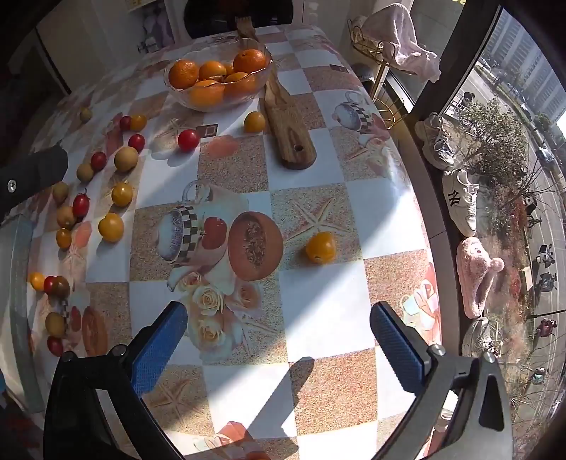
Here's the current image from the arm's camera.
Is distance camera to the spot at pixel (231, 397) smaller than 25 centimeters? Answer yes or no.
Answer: Yes
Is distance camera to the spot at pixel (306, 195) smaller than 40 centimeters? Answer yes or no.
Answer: Yes
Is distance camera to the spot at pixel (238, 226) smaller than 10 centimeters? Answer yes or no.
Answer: No
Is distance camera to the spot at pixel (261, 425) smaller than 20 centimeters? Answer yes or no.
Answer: Yes
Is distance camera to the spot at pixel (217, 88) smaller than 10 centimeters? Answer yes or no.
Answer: No
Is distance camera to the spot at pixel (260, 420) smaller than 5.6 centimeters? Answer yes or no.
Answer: No
